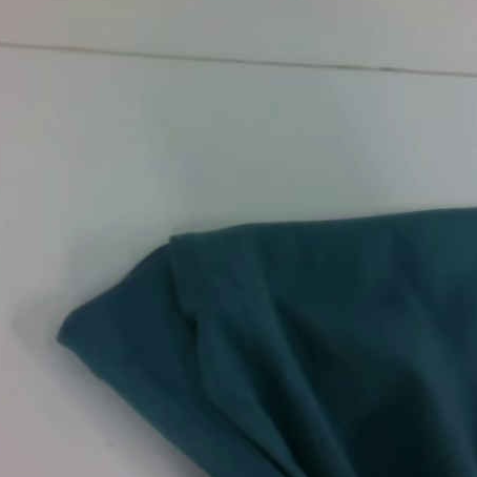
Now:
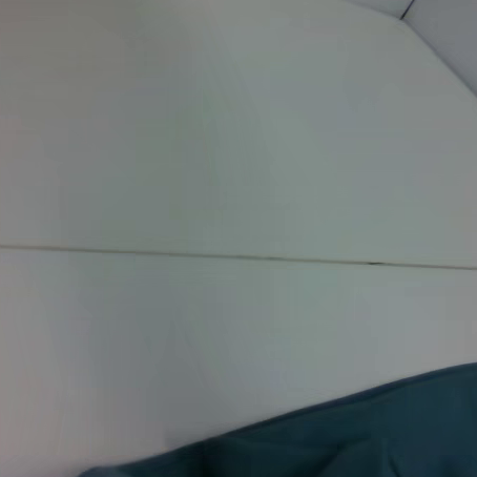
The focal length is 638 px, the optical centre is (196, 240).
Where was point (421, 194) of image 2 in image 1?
out of view
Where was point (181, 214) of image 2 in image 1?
[258, 9]
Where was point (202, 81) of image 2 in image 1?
out of view
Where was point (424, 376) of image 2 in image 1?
out of view
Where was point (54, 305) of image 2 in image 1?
[79, 124]
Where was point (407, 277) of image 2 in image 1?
out of view
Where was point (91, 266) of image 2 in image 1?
[133, 74]
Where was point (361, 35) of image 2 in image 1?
out of view
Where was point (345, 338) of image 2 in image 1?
out of view
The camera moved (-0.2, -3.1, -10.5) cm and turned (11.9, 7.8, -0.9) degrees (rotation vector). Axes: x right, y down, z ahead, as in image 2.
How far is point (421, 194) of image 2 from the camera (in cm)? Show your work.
Same point in image 1: out of view, so can't triangulate
Estimated depth: about 67.1 cm
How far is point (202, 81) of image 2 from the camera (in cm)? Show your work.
Same point in image 1: out of view, so can't triangulate
Estimated depth: about 64.0 cm
